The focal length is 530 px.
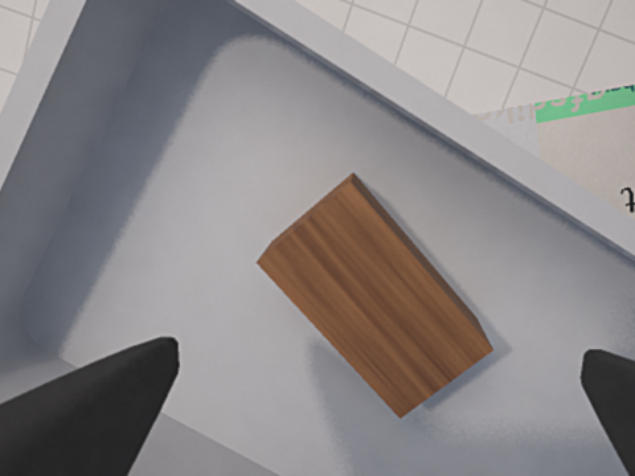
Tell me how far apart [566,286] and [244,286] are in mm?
119

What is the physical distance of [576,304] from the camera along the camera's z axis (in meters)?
0.189

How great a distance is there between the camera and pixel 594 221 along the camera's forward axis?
0.139 meters

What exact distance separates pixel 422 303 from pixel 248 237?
0.068 metres

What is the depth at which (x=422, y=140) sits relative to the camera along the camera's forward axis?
18.1 centimetres

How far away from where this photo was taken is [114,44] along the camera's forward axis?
163 mm

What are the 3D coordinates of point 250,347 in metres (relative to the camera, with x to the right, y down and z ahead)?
(-0.025, 0.042, 0.205)

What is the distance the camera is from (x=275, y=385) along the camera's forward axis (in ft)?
0.681

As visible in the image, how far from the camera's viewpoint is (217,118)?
18.6 centimetres

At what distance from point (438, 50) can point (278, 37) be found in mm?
54

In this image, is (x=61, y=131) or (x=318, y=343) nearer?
(x=61, y=131)

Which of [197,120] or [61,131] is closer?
[61,131]

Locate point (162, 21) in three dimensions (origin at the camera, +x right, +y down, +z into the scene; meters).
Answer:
(-0.051, -0.071, 0.180)

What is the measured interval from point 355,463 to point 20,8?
205 millimetres

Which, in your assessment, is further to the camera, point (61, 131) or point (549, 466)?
point (549, 466)

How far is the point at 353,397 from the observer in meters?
0.206

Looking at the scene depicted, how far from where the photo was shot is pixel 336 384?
0.673 feet
